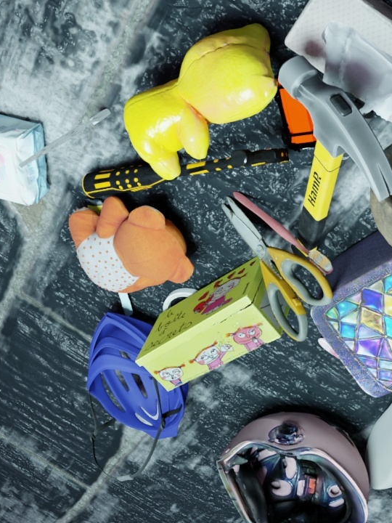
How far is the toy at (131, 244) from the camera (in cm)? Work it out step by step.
Edges: (74, 244), (186, 245)
Physical span across the view ≈ 16.1 cm
Apparent span = √((186 − 74)² + (245 − 244)²) = 112 px
Focal length ≈ 670 px
Distance = focal length × physical span ÷ apparent span = 670 × 16.1 ÷ 112 = 96.3 cm
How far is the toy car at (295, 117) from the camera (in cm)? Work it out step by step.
Edges: (281, 86), (294, 150)
Physical span across the view ≈ 7.7 cm
Apparent span = √((294 − 281)² + (150 − 86)²) = 65 px
Distance = focal length × physical span ÷ apparent span = 670 × 7.7 ÷ 65 = 79.4 cm
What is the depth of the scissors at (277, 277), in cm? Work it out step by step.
Edges: (235, 193), (304, 340)
Physical span across the view ≈ 21.4 cm
Apparent span = √((304 − 235)² + (340 − 193)²) = 162 px
Distance = focal length × physical span ÷ apparent span = 670 × 21.4 ÷ 162 = 88.5 cm
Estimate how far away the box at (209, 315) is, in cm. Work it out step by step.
Edges: (135, 363), (266, 289)
Physical span across the view ≈ 21.6 cm
Apparent span = √((266 − 135)² + (363 − 289)²) = 150 px
Distance = focal length × physical span ÷ apparent span = 670 × 21.6 ÷ 150 = 96.5 cm
